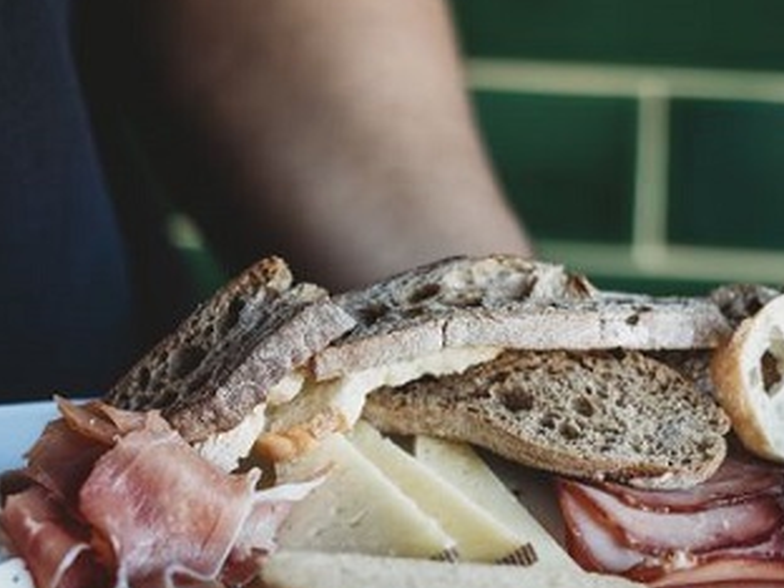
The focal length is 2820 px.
Operator: What size is the sliced bread @ (x=508, y=317) along its longest edge? I need it in millimetres.
Robot: 103 millimeters.
